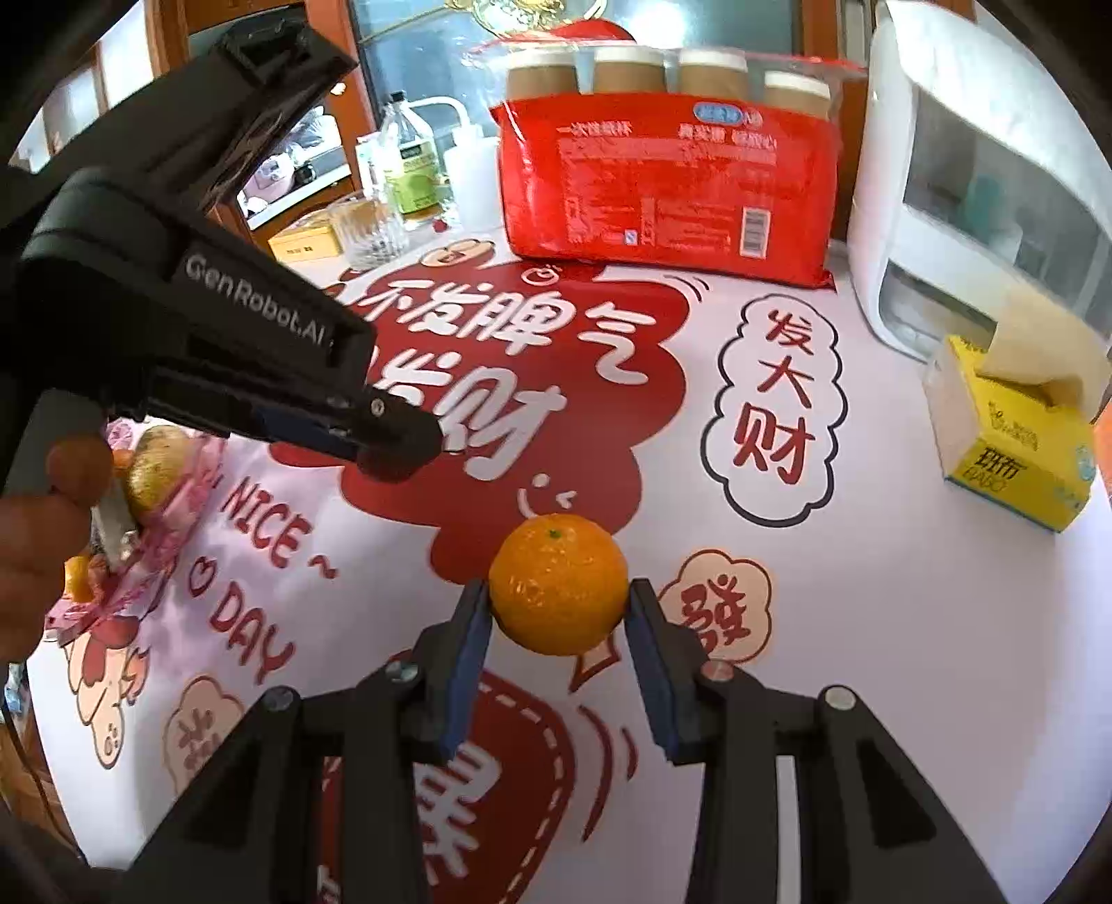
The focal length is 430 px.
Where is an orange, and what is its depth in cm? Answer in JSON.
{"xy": [557, 572], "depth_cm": 10.9}
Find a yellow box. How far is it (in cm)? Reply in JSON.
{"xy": [306, 240], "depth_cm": 45.8}
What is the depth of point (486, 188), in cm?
38.3
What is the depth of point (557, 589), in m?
0.109
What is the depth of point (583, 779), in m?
0.126
